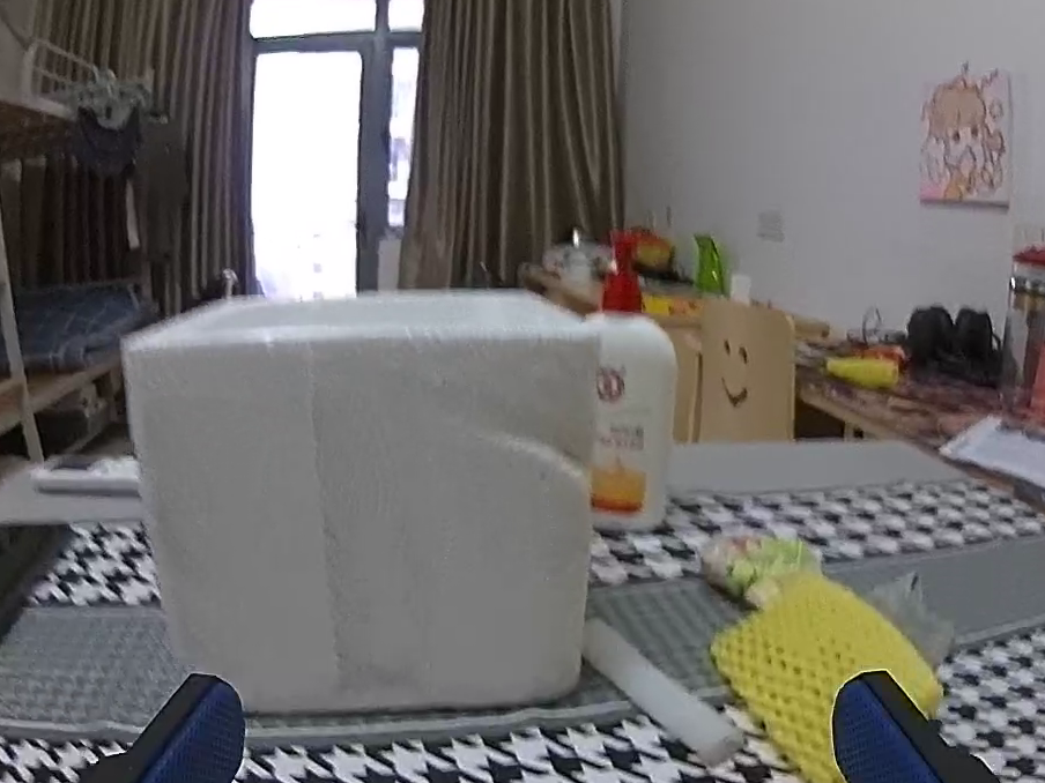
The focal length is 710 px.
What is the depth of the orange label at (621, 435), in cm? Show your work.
Real span ≈ 10.0 cm
Endpoints: (618, 514), (624, 366)
Apparent span = √((624 - 618)² + (514 - 366)²) = 148 px
Distance = focal length · real span / apparent span = 710 · 10.0 / 148 = 48.0 cm
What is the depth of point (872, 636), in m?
0.283
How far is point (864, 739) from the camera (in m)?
0.097
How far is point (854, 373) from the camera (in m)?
1.057
